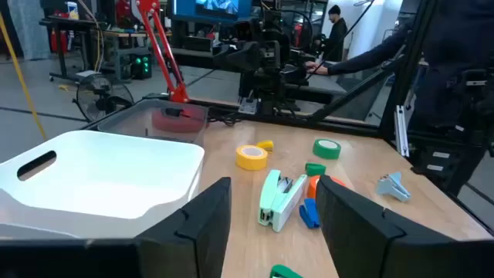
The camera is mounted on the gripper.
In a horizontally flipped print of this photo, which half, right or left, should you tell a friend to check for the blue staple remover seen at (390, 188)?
left

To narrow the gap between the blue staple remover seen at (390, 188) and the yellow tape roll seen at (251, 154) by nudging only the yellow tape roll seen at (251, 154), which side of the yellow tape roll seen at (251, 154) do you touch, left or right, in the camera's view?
left

